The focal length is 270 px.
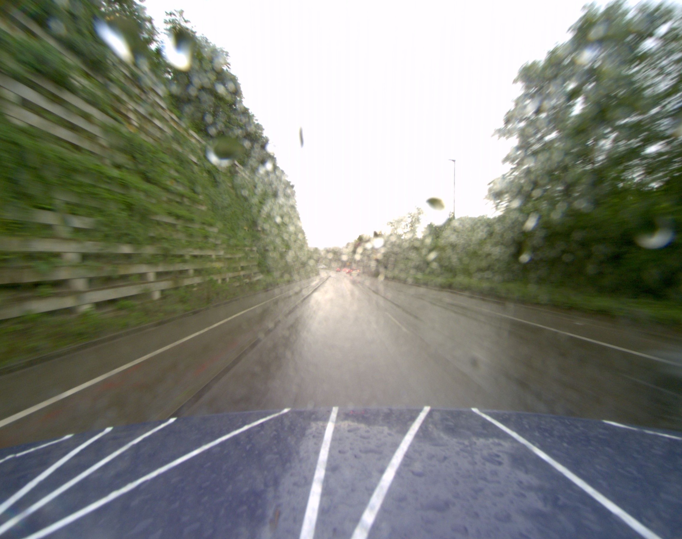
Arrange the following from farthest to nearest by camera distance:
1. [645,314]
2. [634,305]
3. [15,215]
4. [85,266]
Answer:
[634,305] → [85,266] → [645,314] → [15,215]

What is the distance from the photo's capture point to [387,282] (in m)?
28.0

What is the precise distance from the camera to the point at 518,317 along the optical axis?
27.5 feet

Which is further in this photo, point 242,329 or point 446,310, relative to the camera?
point 446,310

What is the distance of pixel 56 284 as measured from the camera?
5.44 meters

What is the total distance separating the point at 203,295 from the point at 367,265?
180 feet

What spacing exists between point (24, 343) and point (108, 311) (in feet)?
7.98

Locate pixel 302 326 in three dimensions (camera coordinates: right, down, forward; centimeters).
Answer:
(-116, 167, 794)

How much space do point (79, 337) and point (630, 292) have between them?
44.2ft

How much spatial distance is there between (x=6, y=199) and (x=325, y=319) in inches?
295

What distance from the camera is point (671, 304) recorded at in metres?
7.02

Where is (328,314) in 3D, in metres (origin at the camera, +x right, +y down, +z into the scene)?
(-0.47, 1.56, 9.50)

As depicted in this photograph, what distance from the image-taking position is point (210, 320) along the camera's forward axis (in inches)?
318

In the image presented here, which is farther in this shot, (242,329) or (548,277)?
(548,277)

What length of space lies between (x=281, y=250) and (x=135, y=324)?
21623 millimetres

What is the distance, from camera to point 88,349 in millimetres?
4803

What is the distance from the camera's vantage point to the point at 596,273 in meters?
9.53

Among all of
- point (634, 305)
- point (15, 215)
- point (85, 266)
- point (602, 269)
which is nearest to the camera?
point (15, 215)

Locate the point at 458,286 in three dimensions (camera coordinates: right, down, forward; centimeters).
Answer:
(622, 91, 1452)

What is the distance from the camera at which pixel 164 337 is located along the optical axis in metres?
6.07

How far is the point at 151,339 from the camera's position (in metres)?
5.88

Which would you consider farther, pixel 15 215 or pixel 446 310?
pixel 446 310

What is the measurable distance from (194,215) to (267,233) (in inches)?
502
